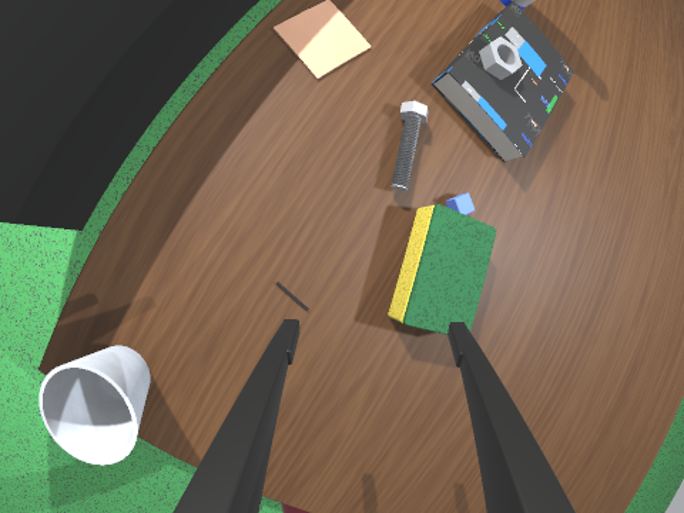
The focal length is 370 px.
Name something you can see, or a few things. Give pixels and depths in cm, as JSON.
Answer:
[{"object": "book", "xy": [508, 99], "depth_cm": 33.8}, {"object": "bolt", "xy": [408, 141], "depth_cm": 32.4}, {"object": "cup", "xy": [96, 403], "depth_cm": 24.6}, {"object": "nut", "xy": [495, 63], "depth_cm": 31.2}, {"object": "block", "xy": [460, 204], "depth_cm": 34.0}, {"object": "tile", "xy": [322, 39], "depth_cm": 31.6}]

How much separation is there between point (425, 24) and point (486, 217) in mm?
227

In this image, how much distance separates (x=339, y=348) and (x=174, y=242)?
0.175 meters

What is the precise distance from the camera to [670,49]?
535 millimetres

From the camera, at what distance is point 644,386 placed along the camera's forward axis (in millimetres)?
489

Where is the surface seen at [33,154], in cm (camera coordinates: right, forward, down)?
(-55.9, 48.4, -18.4)

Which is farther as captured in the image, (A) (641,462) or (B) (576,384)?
(A) (641,462)

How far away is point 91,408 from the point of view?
23.8 centimetres

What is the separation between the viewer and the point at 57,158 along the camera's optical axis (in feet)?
1.877

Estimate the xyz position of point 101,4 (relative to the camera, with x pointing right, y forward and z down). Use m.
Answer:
(-0.390, 0.407, -0.406)

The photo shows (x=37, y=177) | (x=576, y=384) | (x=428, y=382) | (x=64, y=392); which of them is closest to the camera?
(x=64, y=392)

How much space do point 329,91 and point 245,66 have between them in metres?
0.083

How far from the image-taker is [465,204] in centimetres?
34.2

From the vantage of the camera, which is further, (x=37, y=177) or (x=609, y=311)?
(x=37, y=177)

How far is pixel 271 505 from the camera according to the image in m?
1.034

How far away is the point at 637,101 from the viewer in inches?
18.39

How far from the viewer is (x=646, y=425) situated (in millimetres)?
505

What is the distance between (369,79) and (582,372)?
18.54 inches
